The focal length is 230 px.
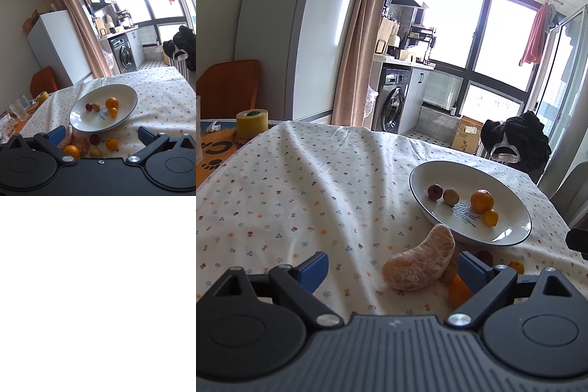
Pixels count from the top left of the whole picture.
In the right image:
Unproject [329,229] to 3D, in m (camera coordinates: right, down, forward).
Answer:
(-0.075, 0.040, 0.261)

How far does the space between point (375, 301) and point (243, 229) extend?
179 mm

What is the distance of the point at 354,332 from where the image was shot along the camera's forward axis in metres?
0.05

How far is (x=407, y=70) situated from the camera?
187.8 cm

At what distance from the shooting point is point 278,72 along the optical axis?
81.8 centimetres

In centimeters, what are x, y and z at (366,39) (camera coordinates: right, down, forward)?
(-14.6, -90.3, 105.6)

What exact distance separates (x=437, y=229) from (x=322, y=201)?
0.15 metres

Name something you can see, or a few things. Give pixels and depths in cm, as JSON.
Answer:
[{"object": "black garment", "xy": [517, 138], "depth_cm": 112.1}, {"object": "yellow tape roll", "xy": [252, 123], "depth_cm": 41.4}, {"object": "white oval plate", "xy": [514, 211], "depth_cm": 34.5}, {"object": "orange chair", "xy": [227, 81], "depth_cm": 77.4}]

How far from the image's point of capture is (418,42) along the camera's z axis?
7.779 feet

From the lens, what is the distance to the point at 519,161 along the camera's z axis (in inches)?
44.79

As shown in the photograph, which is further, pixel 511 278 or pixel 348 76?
pixel 348 76

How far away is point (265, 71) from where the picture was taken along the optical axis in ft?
2.73

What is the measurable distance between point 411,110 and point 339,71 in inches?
60.15

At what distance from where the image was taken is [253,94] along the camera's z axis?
793 millimetres

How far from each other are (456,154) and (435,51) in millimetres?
2622

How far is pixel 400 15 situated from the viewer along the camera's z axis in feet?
7.26

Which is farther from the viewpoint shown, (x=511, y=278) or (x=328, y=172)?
(x=328, y=172)

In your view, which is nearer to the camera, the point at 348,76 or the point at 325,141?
the point at 325,141
